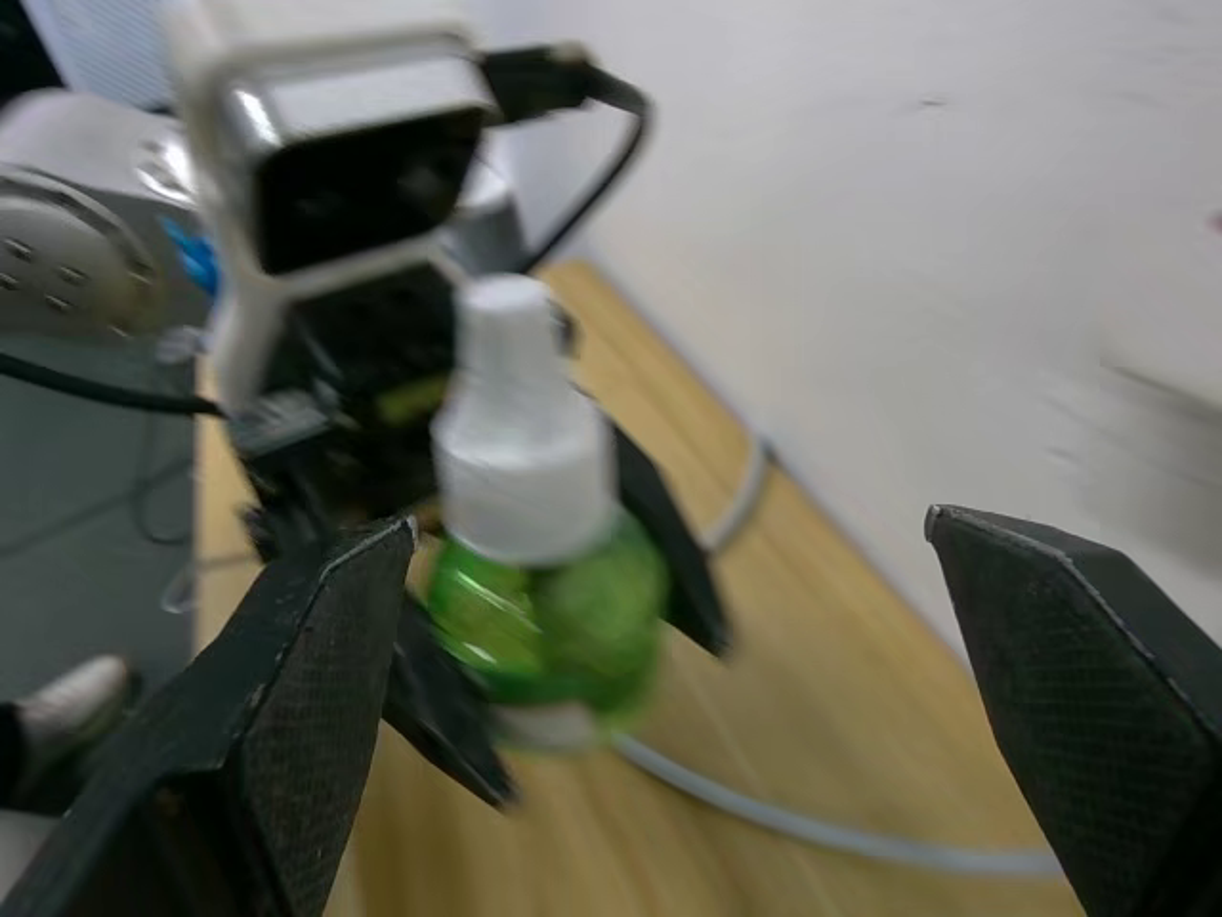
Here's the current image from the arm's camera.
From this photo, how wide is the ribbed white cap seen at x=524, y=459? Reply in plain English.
2.9 centimetres wide.

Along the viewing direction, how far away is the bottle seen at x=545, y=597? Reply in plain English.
Depth: 13.4 centimetres.

